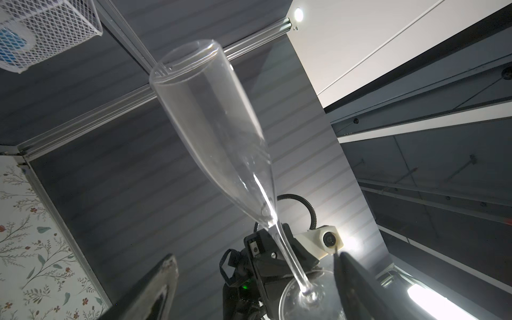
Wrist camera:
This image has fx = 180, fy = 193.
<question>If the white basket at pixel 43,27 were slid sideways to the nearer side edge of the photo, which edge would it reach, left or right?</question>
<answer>left</answer>
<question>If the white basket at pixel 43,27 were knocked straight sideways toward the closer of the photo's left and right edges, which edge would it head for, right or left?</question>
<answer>left</answer>
